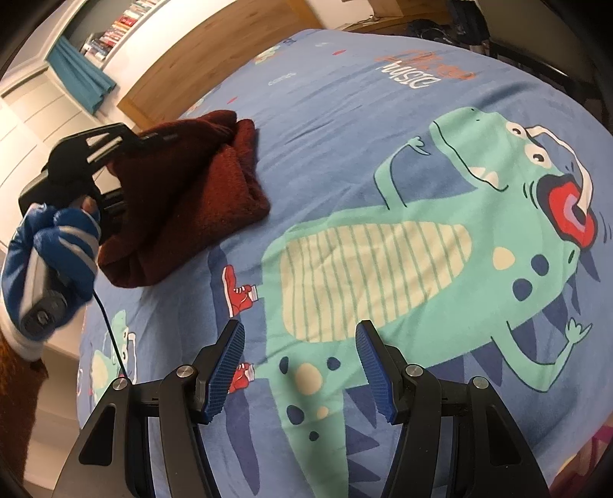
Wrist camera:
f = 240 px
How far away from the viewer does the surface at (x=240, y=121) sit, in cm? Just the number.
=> 32.5
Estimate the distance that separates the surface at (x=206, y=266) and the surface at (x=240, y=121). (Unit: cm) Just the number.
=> 25.2
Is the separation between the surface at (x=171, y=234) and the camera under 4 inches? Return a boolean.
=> False
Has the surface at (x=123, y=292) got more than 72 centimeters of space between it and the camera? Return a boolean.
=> False
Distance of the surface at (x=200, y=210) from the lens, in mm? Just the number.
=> 225
